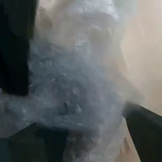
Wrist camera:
the point at [143, 91] camera depth:
7.4in
the point at [14, 57] camera depth:
3.0in
the point at [148, 140] camera depth:
2.9in
the point at [129, 145] camera depth:
6.6in
the point at [148, 79] camera depth:
7.6in
